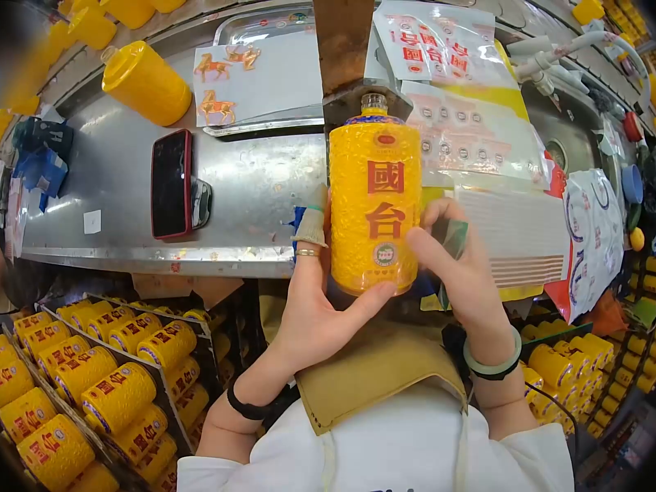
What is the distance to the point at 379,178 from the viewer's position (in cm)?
19.2

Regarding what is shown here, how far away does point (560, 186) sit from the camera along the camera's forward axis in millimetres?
308

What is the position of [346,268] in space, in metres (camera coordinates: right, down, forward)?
(0.017, 0.020, 0.225)

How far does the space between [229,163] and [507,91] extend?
0.492 meters

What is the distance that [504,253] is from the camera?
301 mm

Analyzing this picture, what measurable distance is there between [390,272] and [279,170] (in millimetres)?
213

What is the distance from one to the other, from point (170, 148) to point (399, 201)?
0.354 meters

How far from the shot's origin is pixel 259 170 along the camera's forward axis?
33.3 centimetres

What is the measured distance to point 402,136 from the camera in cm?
18.7

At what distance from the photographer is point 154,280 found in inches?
23.97

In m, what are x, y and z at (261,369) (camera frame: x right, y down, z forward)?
(-0.068, 0.127, 0.230)

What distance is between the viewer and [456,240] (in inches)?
8.02

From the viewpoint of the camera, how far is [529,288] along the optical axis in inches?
12.38

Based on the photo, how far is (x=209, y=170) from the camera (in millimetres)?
337

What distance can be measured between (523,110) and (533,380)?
0.595 meters

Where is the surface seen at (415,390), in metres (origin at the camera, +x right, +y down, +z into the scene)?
(0.080, 0.133, 0.195)
